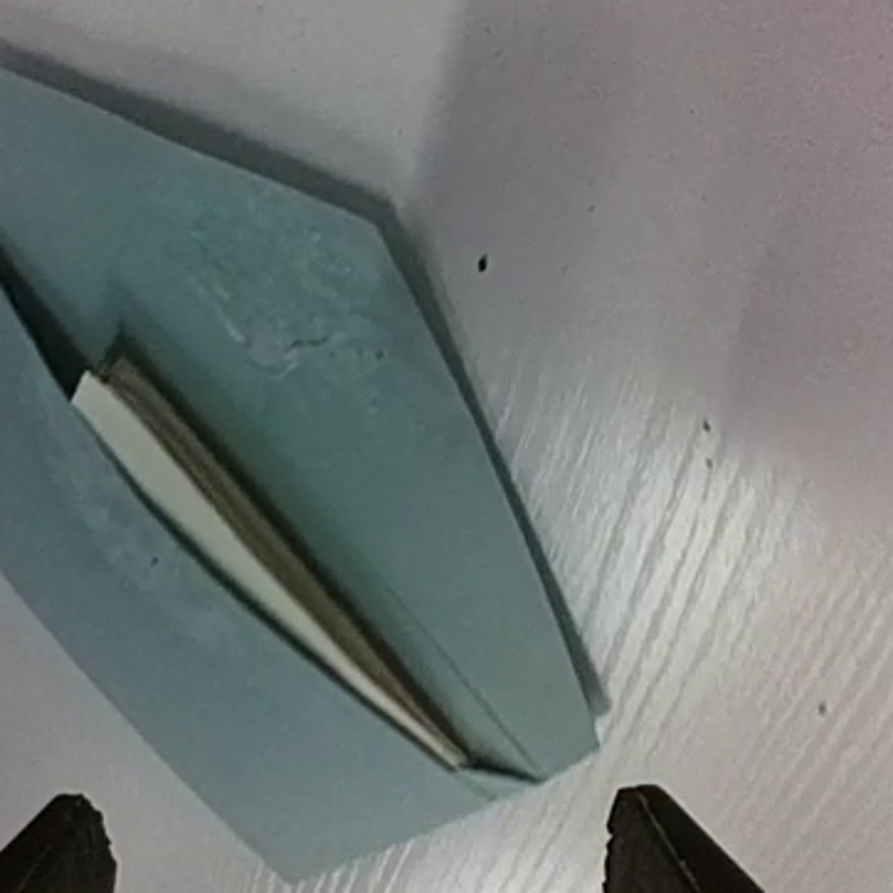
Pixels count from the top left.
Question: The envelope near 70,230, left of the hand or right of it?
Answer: Left, no doubt.

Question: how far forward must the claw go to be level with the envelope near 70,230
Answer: About 13.3cm, forward only.

